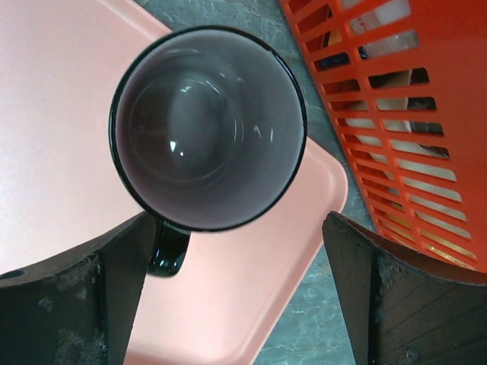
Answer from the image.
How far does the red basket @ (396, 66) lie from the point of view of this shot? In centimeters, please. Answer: The red basket sits about 15.2 cm away.
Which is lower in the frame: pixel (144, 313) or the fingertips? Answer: Pixel (144, 313) is lower in the frame.
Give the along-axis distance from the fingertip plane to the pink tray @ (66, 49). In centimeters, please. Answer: The pink tray: 9.1 cm.
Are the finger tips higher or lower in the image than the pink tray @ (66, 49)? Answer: The finger tips are lower in the image.
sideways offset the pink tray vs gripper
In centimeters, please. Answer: 10.0 cm to the left, roughly.
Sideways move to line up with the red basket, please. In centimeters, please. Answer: Maybe 8.3 cm to the right.
